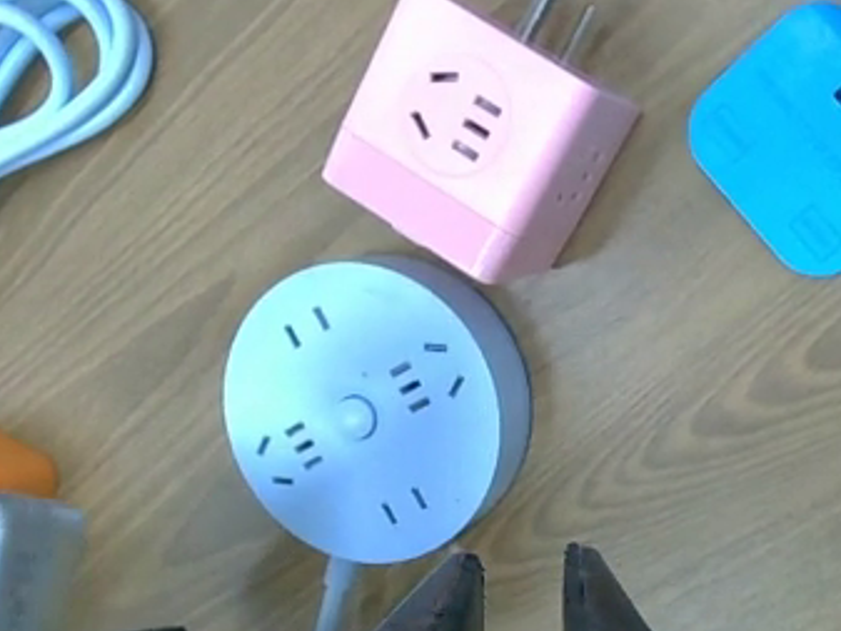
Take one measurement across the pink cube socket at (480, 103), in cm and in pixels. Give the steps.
Physical size ~ 7.4 cm
Endpoints: (380, 46), (606, 175)
Apparent size = sqrt((606 - 380)**2 + (175 - 46)**2) = 260 px
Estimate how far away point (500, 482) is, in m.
0.321
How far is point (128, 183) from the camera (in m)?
0.358
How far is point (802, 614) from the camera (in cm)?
32.2
